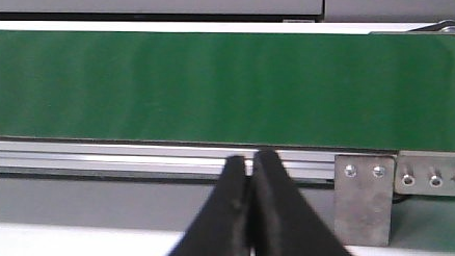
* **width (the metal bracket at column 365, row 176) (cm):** 3.3
